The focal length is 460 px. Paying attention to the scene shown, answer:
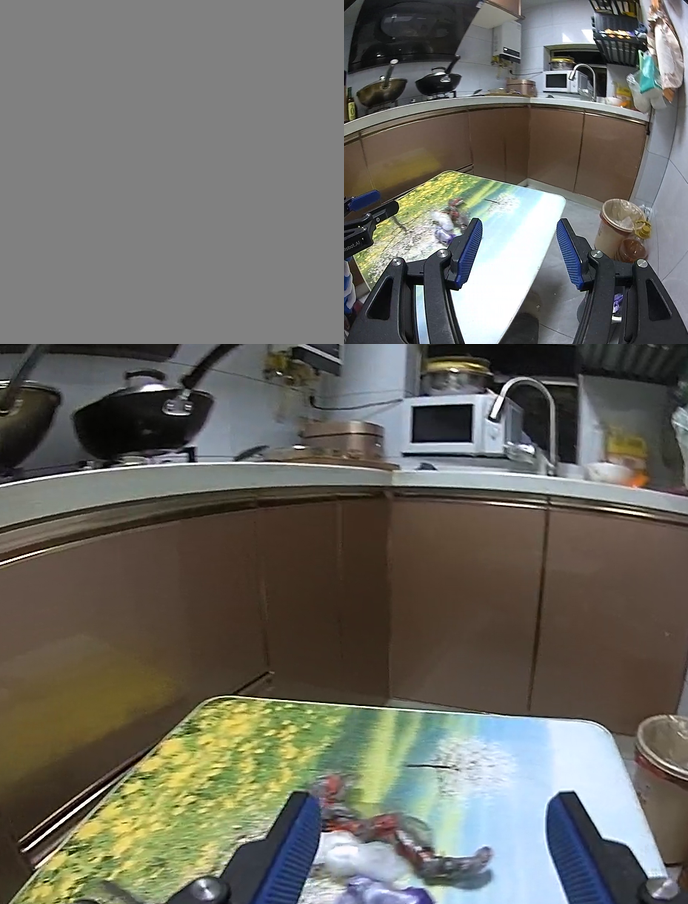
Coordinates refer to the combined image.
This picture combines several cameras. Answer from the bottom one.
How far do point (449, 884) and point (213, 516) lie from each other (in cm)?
60.2

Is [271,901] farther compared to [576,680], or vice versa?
[576,680]

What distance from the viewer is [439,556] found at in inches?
49.98

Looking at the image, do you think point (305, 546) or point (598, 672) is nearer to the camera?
point (305, 546)

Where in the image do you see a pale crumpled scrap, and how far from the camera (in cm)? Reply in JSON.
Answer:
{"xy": [360, 856], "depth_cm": 32.6}

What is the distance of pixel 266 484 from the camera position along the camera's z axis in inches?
30.56

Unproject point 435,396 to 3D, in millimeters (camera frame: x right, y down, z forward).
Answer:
(327, -942, 1678)

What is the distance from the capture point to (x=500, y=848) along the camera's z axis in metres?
0.349

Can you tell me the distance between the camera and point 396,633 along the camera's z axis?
55.05 inches

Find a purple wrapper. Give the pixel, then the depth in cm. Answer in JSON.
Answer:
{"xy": [386, 903], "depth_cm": 27.9}

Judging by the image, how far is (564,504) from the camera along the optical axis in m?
1.066

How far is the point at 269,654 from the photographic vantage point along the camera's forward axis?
2.855 feet

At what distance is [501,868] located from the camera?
0.324 meters

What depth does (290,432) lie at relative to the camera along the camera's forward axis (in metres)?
1.736

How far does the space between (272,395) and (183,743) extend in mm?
1452

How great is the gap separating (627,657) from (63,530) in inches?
50.67

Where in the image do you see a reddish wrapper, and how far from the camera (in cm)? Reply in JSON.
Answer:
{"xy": [412, 844], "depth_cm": 33.7}

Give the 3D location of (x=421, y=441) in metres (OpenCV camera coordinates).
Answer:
(0.284, -0.741, 1.719)

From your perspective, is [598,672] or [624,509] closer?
[624,509]

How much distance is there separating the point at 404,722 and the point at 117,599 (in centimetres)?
41.3
